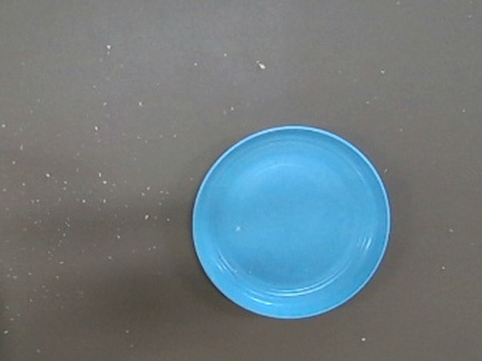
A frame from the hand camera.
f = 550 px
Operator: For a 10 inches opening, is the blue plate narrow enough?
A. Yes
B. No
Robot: A. Yes
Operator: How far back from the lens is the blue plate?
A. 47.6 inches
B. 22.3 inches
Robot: B. 22.3 inches
